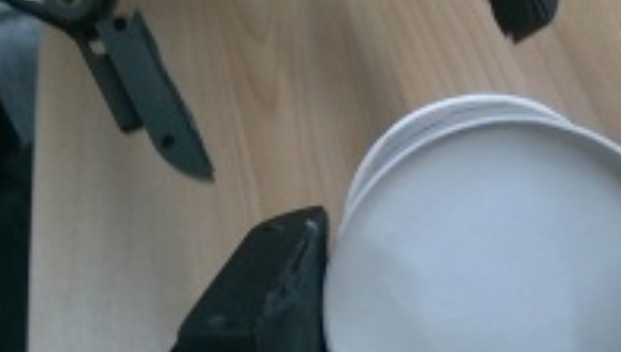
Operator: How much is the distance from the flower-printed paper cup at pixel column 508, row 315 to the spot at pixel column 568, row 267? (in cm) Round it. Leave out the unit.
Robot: 1
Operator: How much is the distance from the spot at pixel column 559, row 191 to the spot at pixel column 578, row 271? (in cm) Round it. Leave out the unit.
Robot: 1
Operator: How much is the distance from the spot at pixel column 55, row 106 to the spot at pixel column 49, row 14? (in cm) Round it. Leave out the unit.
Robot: 18
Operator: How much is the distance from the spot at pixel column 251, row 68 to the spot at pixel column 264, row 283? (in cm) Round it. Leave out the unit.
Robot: 25
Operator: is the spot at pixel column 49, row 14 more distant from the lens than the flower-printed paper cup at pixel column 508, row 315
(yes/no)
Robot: Yes.
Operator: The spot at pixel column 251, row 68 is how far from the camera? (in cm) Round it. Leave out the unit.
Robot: 32
